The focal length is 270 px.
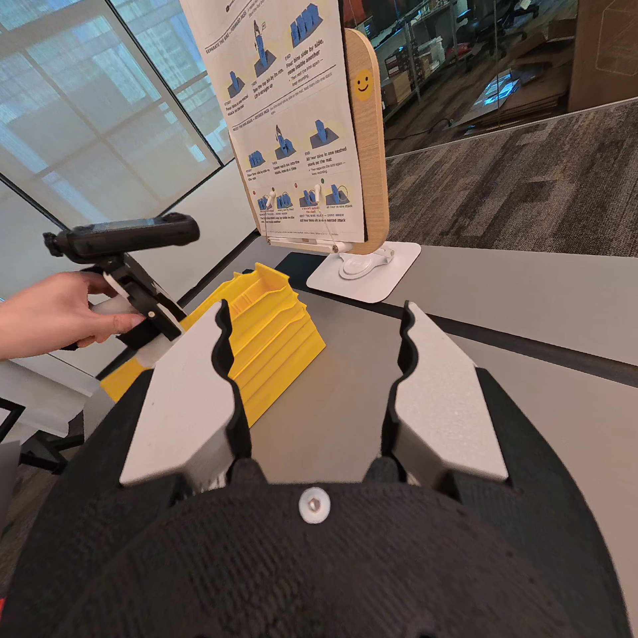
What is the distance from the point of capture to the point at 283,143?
0.393 metres

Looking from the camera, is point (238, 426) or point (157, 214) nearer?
point (238, 426)

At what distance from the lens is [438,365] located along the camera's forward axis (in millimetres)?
88

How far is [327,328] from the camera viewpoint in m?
0.501

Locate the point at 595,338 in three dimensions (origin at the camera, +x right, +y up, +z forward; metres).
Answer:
(0.302, -0.022, 0.292)

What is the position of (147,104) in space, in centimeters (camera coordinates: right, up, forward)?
(-156.2, 194.9, 243.6)

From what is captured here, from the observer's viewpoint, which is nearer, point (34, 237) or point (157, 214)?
point (34, 237)

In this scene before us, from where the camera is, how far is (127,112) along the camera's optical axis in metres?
2.363

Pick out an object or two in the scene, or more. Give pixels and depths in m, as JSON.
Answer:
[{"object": "grey table", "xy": [517, 310], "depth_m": 0.354}, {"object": "instruction stand", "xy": [362, 272], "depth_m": 0.547}]

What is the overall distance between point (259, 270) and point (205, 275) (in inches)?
114.70

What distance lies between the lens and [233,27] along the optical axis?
14.33 inches

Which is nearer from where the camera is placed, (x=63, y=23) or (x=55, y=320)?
(x=55, y=320)

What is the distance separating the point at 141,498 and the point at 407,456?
0.201 feet

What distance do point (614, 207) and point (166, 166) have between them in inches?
130.78

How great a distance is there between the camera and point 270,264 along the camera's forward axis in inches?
31.17

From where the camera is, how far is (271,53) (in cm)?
33.7

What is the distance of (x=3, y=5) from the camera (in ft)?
6.013

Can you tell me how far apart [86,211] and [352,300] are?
290.8 cm
